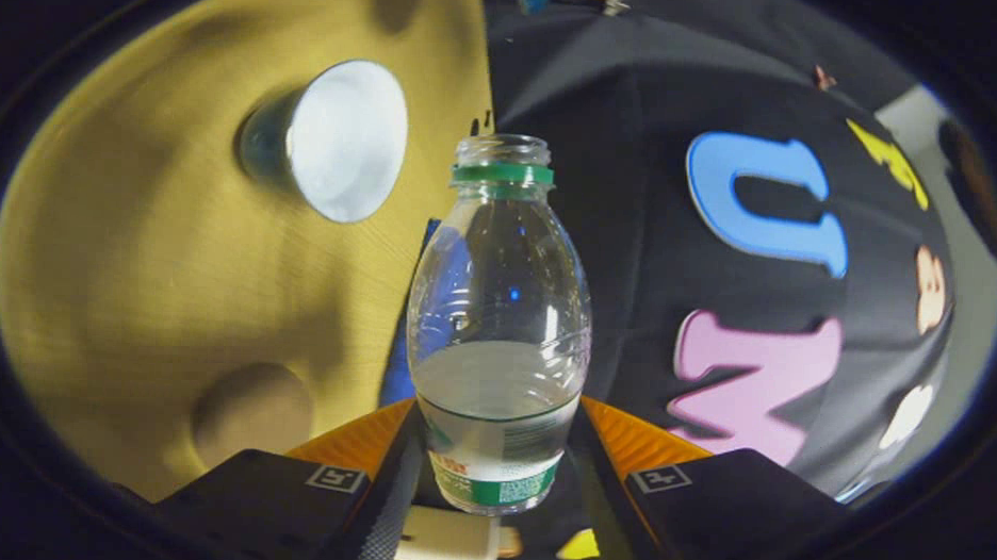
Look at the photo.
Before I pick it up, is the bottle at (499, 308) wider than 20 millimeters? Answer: Yep.
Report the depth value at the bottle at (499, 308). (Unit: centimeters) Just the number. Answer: 10.0
